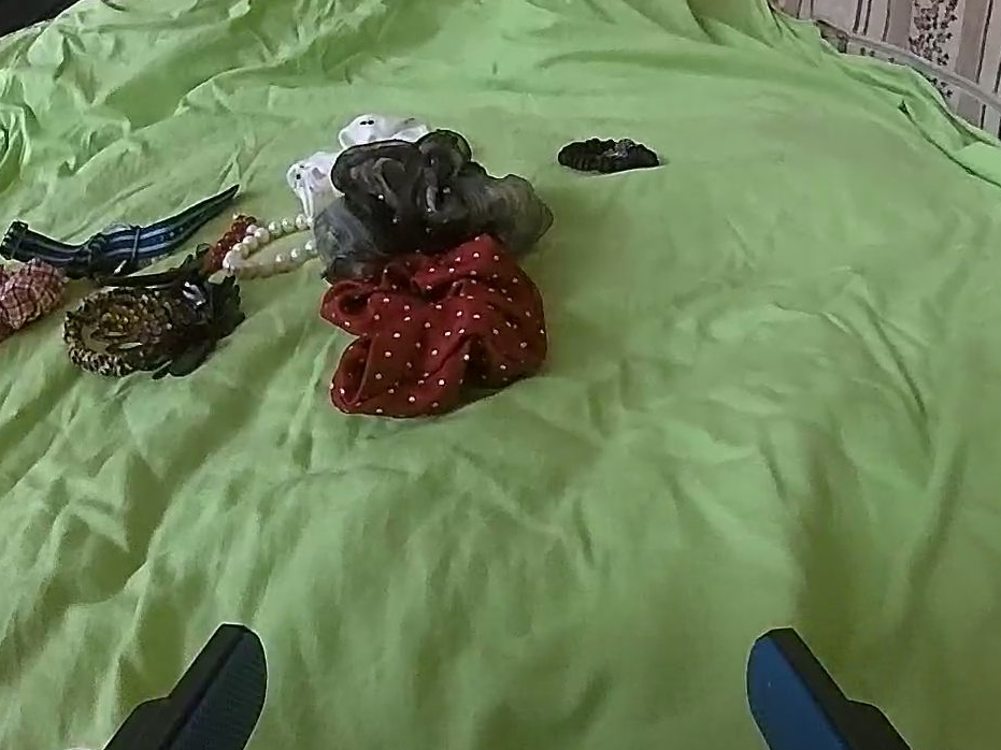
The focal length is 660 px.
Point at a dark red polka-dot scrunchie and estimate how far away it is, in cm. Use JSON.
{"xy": [438, 322], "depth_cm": 21.3}
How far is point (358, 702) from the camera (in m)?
0.142
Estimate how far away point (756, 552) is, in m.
0.153
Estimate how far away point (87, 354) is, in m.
0.265
